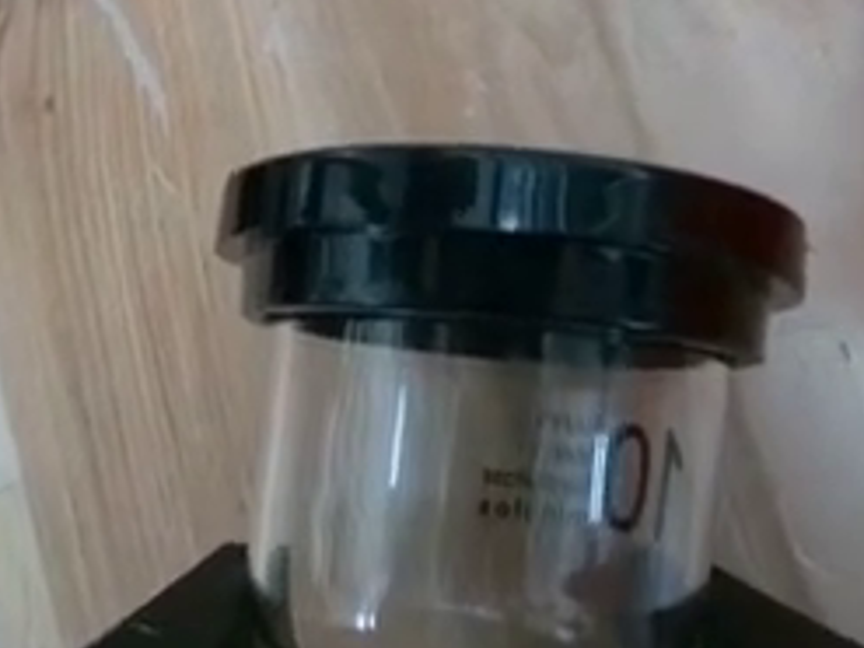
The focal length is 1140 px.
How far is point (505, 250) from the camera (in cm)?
7.8
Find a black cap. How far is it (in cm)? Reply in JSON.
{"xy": [491, 236], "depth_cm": 7.8}
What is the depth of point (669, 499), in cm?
8.7
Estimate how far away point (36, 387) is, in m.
0.129
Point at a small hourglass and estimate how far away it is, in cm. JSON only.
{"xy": [522, 295], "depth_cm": 7.8}
